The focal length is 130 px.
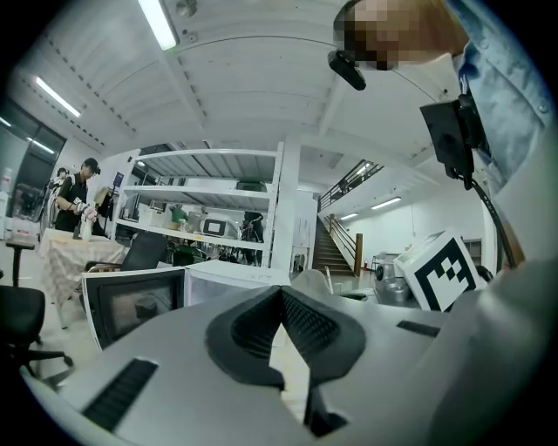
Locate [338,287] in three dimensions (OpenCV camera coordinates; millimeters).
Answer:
(668, 726, 1326)

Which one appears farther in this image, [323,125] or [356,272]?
[356,272]

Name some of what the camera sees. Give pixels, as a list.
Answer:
- door (134, 300)

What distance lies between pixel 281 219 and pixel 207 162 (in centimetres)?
108.2

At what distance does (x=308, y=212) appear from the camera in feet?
11.86

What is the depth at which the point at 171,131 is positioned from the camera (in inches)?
66.81

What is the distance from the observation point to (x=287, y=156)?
1.61 metres

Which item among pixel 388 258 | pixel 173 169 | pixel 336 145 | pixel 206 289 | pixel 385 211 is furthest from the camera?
pixel 385 211

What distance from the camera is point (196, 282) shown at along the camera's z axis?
0.53m

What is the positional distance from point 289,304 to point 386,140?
108.43 inches

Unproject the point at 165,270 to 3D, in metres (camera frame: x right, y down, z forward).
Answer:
(-0.382, 0.160, 0.344)

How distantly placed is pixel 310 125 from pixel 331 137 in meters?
0.37

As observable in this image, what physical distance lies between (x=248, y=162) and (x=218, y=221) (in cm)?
68.6

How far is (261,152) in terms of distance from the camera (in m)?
1.11

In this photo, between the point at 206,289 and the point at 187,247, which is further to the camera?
the point at 187,247

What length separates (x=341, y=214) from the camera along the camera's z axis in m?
4.75

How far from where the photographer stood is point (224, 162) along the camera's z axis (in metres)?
1.32

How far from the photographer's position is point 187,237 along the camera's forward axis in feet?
3.17
